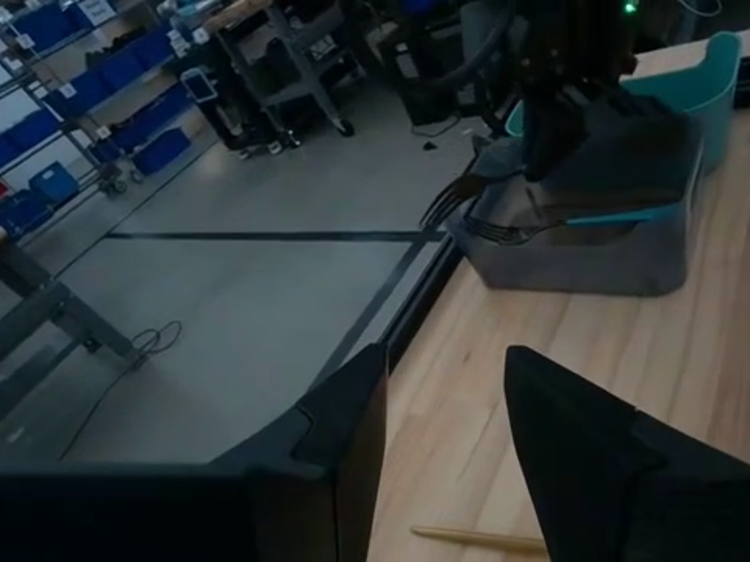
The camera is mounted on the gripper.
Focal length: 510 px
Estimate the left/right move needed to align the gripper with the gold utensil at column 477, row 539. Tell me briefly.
Maybe 31 millimeters to the right.
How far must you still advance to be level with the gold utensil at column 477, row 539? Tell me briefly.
About 144 millimeters, forward only.
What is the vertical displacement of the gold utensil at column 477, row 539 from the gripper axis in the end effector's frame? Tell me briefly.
Around 200 millimeters down, I think.
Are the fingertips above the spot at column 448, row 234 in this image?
No.
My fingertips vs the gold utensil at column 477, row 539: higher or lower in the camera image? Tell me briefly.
In the camera image, the fingertips appear higher than the gold utensil at column 477, row 539.
